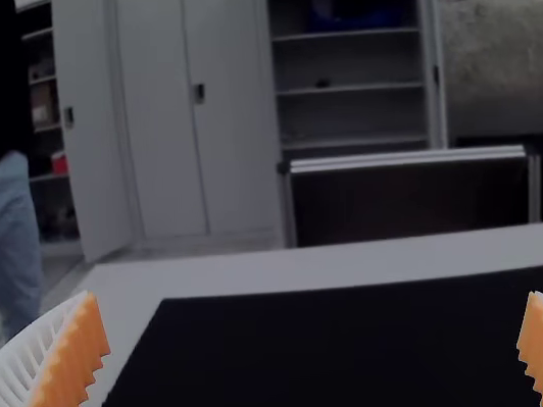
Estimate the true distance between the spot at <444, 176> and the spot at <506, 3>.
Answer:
2.7 m
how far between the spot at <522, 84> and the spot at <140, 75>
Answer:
2.7 m
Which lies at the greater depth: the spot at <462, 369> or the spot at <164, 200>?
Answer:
the spot at <164, 200>
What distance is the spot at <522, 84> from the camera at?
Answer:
3.7 m
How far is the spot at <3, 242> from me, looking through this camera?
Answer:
1.5 m
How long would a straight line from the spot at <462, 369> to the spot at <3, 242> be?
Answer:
1.4 m
